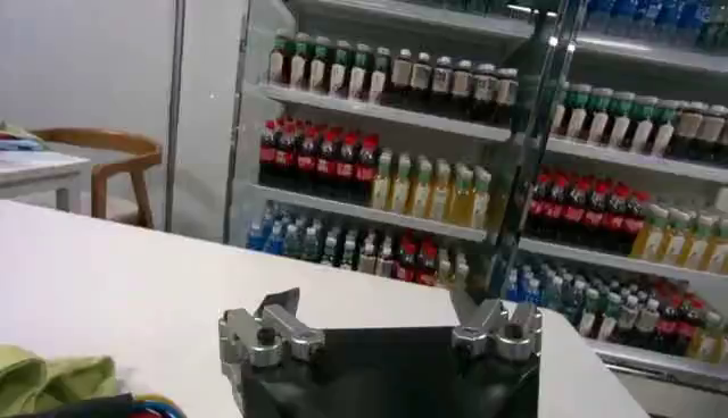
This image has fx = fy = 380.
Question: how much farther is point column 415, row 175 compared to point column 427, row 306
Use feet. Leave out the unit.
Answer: 2.6

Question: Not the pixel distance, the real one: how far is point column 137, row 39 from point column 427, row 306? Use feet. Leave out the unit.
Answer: 6.9

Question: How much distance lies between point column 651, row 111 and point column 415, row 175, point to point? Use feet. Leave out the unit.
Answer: 2.7

